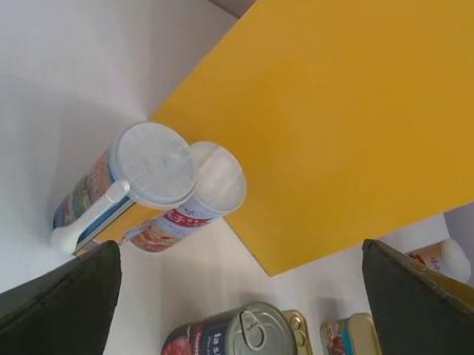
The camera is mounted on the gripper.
the slim can at (218,195) left/right of gripper	left
fingers to the tin at (237,353) forward along the gripper's axis	0.029 m
the tin at (237,353) lateral displacement relative to the gripper	left 0.004 m
jaw tips to the slim can at (218,195) forward along the gripper's axis	0.140 m
